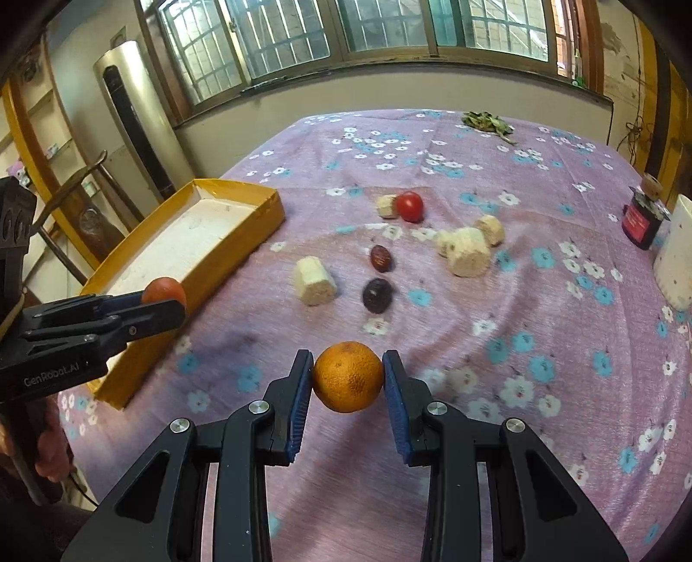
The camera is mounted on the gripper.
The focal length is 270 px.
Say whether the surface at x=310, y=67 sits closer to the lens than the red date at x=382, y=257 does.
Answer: Nope
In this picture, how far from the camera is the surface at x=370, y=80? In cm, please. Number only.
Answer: 96.7
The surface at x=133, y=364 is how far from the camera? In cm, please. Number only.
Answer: 18.8
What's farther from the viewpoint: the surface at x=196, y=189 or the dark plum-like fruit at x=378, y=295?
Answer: surface at x=196, y=189
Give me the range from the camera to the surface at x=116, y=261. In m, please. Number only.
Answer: 0.308
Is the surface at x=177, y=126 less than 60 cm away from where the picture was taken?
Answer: Nope
